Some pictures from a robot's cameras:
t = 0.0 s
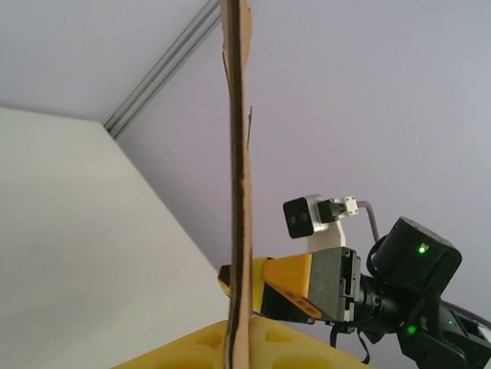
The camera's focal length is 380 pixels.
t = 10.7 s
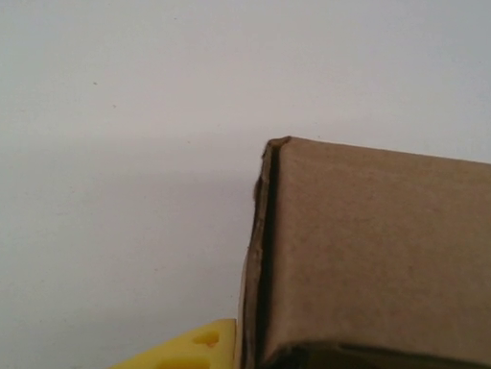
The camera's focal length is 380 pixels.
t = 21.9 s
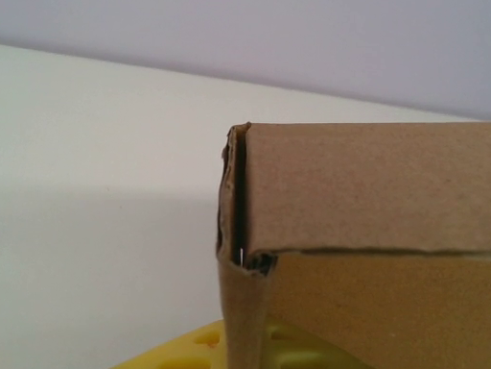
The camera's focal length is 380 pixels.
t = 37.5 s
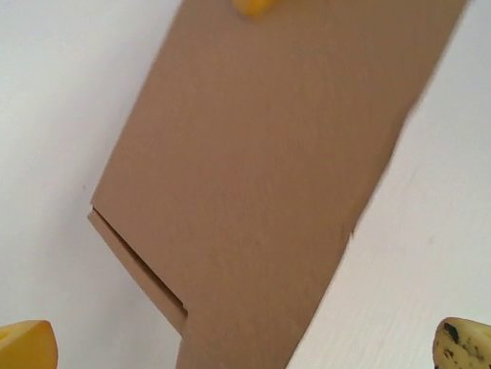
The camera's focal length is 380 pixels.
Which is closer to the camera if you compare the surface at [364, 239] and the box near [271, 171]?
the box near [271, 171]
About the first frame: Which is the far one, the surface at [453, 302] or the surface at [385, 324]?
the surface at [453, 302]
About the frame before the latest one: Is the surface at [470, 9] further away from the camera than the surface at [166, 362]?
yes
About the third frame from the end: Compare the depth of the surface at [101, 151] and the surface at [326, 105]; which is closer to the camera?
the surface at [101, 151]
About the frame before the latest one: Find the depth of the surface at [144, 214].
approximately 301 mm
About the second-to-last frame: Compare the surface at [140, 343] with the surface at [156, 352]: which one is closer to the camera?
the surface at [156, 352]
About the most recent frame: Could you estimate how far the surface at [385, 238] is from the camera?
approximately 259 mm
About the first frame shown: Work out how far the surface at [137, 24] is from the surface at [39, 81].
approximately 192 mm
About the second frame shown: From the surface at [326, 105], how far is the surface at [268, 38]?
approximately 72 mm
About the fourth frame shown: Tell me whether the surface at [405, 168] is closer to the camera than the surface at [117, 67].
yes
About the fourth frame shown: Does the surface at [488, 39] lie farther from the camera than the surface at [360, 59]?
yes
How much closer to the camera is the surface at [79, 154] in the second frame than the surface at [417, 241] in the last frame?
71 mm
